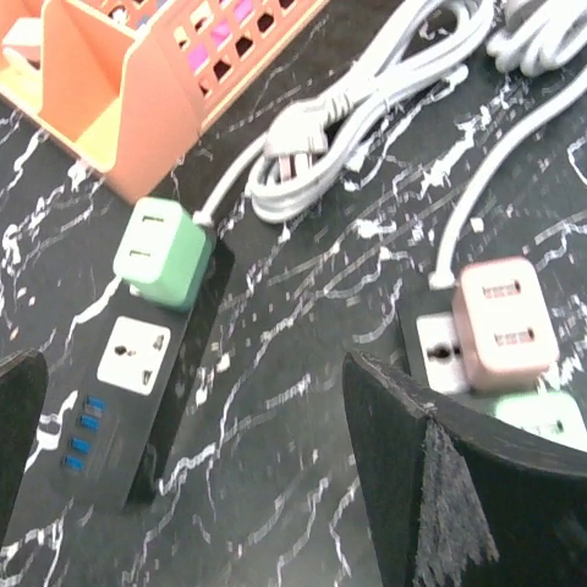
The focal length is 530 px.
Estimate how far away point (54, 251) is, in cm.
36.1
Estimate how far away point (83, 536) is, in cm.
28.6
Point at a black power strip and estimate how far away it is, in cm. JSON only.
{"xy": [179, 367], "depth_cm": 27.8}
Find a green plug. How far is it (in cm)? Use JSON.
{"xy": [162, 251], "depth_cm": 24.2}
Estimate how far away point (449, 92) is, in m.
0.309
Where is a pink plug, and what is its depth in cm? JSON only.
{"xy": [500, 321], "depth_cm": 18.6}
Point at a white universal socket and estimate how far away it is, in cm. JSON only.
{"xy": [133, 355], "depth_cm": 27.9}
